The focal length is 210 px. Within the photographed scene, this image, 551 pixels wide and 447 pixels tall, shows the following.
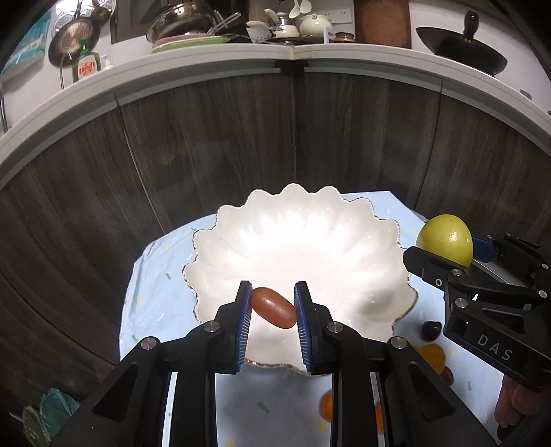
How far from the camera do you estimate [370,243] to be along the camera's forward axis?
295 mm

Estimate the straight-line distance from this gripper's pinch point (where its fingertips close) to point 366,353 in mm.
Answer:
80

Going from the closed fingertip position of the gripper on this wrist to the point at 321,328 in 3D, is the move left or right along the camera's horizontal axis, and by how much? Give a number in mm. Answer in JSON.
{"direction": "right", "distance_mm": 19}

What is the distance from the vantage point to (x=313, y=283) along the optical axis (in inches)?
11.03

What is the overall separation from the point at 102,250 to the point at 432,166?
71.2 centimetres

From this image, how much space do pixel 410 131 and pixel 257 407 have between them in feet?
1.762

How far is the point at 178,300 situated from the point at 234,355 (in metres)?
0.244

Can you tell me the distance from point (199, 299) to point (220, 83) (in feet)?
1.347

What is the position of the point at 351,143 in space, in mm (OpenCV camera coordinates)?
(198, -226, 469)

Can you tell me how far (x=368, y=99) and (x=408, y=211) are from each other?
0.262 meters

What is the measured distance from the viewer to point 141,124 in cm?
28.6

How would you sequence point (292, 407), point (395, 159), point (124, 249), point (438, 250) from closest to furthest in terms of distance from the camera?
point (438, 250) < point (292, 407) < point (124, 249) < point (395, 159)

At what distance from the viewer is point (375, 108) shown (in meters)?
0.370

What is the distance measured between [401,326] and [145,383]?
0.924ft

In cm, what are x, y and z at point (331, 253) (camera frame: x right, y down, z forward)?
(9.1, 3.1, 31.6)

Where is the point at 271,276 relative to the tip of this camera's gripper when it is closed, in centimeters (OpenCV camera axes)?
(-0.1, 2.6, 16.4)

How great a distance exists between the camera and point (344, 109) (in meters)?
0.426

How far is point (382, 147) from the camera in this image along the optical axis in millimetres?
414

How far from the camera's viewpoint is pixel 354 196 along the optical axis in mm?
435

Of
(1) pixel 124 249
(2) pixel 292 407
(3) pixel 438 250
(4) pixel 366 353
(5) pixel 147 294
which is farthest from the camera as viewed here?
(1) pixel 124 249

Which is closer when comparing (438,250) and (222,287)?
(438,250)

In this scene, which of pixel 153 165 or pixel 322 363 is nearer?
pixel 322 363

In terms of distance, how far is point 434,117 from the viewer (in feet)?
0.922

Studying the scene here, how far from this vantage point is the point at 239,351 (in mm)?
68

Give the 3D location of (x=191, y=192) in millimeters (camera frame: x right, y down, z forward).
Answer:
(-177, -92, 437)

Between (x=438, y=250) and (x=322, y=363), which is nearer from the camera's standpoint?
(x=322, y=363)

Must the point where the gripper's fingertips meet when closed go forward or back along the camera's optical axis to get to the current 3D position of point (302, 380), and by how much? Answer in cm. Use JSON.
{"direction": "forward", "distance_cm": 6.0}
